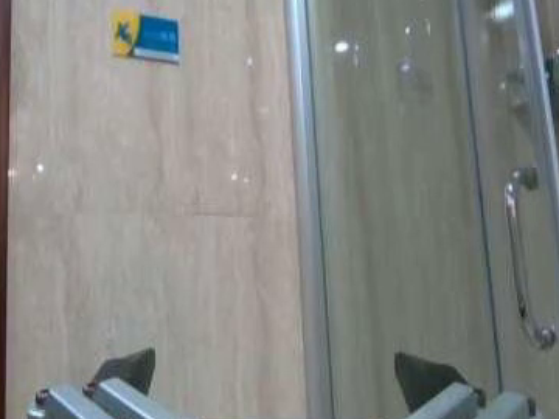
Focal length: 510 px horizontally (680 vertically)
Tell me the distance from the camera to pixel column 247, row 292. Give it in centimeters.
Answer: 92.7 centimetres
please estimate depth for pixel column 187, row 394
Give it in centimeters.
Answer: 85.9 centimetres
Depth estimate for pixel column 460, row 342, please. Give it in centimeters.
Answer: 75.6 centimetres
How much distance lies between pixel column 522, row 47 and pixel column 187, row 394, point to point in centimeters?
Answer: 64.0 centimetres
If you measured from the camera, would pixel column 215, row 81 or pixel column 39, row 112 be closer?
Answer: pixel column 39, row 112
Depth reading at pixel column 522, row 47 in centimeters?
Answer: 62.5 centimetres
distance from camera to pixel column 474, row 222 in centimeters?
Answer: 73.6 centimetres
